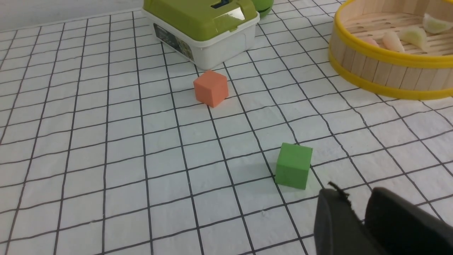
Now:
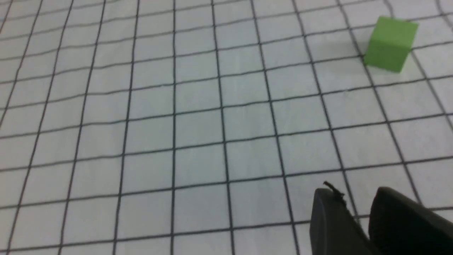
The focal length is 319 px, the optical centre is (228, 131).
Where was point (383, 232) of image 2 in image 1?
on the gripper
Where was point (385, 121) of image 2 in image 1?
[298, 237]
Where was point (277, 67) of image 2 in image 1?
[203, 192]
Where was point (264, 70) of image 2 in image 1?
[191, 195]
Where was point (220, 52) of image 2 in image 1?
[150, 180]
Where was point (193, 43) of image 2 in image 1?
[124, 172]
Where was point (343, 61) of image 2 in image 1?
[259, 181]
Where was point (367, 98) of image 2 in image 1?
[281, 216]
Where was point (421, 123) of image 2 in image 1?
hidden
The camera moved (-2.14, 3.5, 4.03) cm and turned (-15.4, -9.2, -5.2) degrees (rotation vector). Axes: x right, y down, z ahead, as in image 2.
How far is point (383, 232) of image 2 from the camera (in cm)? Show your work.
Match in image 1: it moves with the camera, so can't triangulate
Depth by eye: about 10.3 cm
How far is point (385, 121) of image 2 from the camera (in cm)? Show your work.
Match in image 1: (298, 237)
Lens distortion: small
With the camera's turn undone = (298, 237) rotated by (15.4, 9.2, 5.2) degrees = (343, 158)
Disparity in x = 343 - 385 = -42 px
Pixels from centre = 343 - 228 = 115 px
Depth = (focal length * move right - pixels from centre * move ahead) / disparity = (319 * (-2.14) - 115 * 4.03) / (-42) = (-682.66 - 463.45) / (-42) = -1146.11 / (-42) = 27.3 cm
